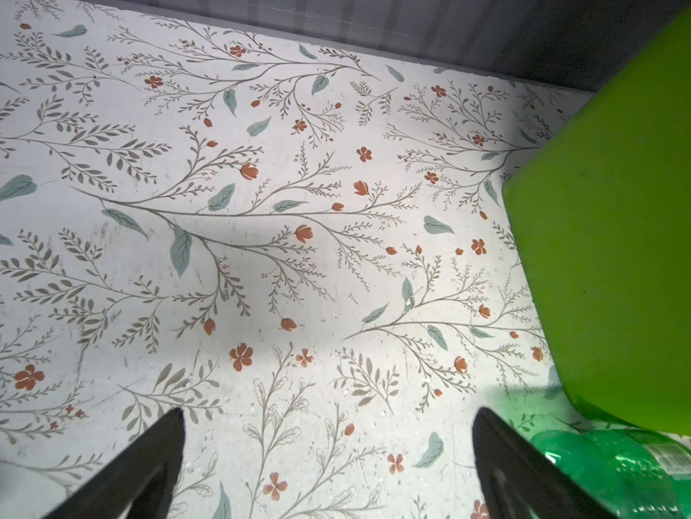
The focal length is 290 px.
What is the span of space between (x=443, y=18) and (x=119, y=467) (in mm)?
482

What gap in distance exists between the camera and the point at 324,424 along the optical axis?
203mm

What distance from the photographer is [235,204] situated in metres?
0.24

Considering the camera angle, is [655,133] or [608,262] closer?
[655,133]

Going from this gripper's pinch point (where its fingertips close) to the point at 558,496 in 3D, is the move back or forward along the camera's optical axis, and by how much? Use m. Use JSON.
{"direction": "back", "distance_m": 0.029}

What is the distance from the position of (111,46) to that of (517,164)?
443mm

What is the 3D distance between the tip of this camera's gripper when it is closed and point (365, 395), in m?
0.13

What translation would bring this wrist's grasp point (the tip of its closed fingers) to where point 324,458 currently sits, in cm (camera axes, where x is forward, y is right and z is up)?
(10.3, -0.7, -7.5)

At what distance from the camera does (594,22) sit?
0.39m

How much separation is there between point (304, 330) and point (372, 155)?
0.588 ft

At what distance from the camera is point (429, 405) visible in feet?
0.74

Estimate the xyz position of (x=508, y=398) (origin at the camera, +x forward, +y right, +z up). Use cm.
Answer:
(24.6, 13.2, -10.5)

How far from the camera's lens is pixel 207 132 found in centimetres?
26.2

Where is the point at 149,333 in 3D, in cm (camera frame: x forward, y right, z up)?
(19.4, -13.7, -4.8)

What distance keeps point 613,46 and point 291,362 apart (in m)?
0.57

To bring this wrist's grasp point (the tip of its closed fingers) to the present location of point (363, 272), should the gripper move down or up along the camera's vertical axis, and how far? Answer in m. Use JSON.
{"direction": "up", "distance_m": 0.041}

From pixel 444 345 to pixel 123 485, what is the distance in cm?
22.7

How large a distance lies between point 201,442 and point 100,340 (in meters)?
0.09

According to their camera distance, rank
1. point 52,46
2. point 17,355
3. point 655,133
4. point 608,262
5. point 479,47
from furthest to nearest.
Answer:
point 479,47
point 52,46
point 608,262
point 655,133
point 17,355

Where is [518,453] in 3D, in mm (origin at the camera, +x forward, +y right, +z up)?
(76, 43, -46)

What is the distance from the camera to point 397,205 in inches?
11.29

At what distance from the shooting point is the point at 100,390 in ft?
0.58

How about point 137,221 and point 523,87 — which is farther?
point 523,87

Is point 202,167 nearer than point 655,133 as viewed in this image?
No

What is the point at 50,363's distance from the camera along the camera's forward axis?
17.4 centimetres

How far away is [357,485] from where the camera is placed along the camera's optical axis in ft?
0.64

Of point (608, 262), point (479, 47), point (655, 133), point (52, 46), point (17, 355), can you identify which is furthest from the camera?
point (479, 47)
